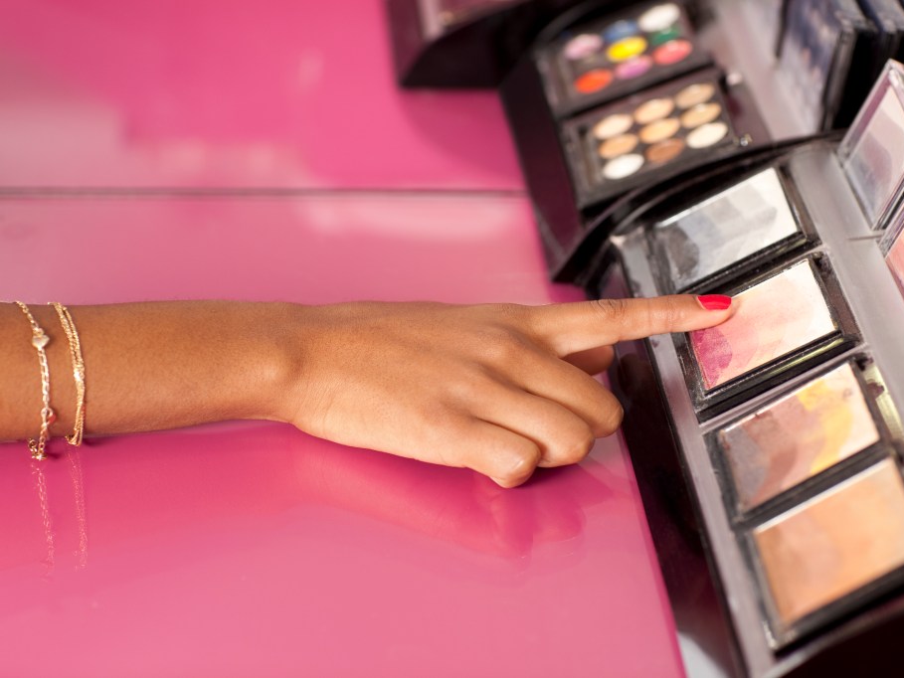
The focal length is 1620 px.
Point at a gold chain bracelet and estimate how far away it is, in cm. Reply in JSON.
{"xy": [45, 379], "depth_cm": 65.1}
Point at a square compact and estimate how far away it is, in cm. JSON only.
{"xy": [837, 551], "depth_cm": 58.6}
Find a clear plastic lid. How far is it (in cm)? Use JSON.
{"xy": [887, 141], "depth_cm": 67.5}
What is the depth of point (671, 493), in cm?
65.1
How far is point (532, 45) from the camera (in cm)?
88.1
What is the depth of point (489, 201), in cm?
83.3
